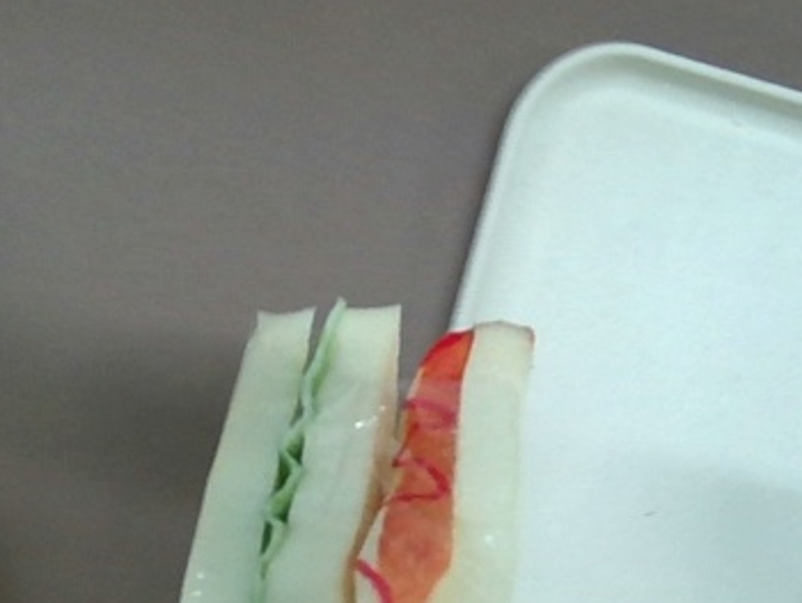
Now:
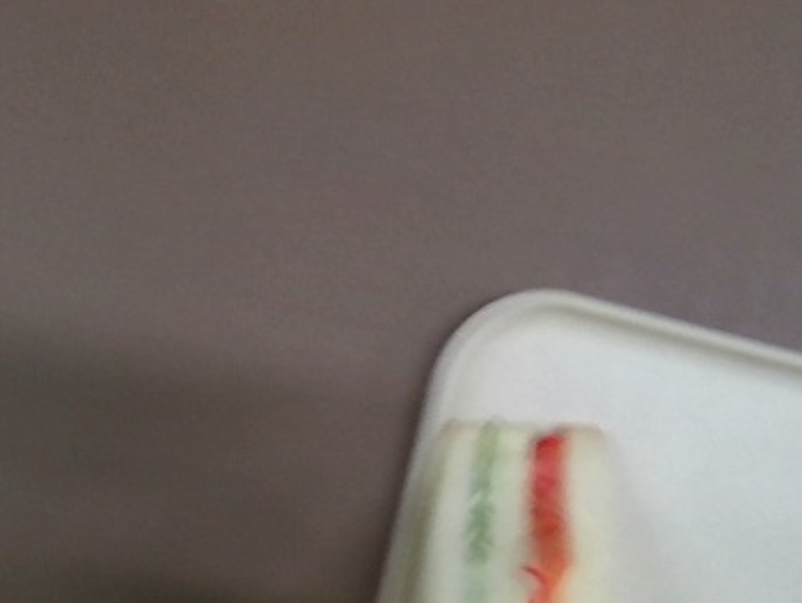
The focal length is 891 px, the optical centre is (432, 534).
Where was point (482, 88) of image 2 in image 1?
out of view
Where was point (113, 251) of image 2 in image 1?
[195, 12]
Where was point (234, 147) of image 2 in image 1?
out of view
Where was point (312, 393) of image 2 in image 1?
[381, 158]
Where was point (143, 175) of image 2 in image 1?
out of view
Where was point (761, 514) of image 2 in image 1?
out of view
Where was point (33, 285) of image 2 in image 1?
[119, 46]
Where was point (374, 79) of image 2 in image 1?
out of view
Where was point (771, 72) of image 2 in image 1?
out of view
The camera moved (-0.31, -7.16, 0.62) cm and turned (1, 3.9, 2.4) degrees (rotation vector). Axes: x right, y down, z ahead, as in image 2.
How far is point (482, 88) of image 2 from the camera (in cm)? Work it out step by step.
In image 1: out of view, so can't triangulate
Depth by eye ≈ 26.8 cm
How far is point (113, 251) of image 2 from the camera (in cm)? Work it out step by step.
In image 1: (195, 12)
Lens distortion: small
Without the rotation = (195, 12) rotated by (-1, -3.9, -2.4) degrees = (110, 33)
Shift in y = 33 - 251 = -218 px
Pixels from centre = 33 - 534 = -501 px
Depth = (focal length × move down - pixels from centre × move ahead) / shift = (891 × (-7.16) - (-501) × 0.62) / (-218) = (-6379.56 - (-310.62)) / (-218) = -6068.94 / (-218) = 27.8 cm
